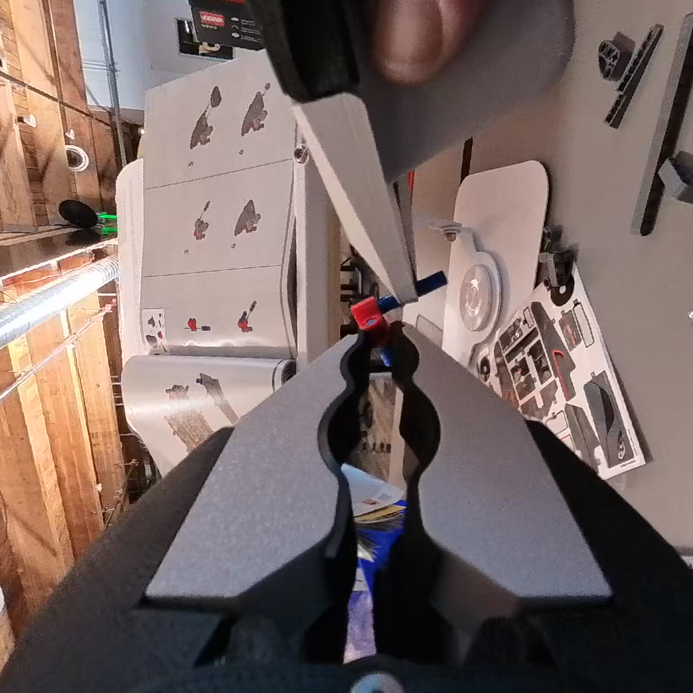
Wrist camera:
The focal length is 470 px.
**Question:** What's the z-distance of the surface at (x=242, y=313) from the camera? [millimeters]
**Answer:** 388

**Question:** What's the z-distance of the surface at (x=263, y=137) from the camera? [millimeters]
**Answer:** 388

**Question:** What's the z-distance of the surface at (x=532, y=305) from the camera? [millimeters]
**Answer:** 358

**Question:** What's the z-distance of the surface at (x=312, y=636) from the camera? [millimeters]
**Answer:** 246

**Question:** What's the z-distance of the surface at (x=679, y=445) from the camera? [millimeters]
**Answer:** 227

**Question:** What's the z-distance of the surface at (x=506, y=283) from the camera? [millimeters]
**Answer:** 397

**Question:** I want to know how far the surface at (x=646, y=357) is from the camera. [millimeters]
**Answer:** 251

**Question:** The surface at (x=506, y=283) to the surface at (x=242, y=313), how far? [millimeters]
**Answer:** 224

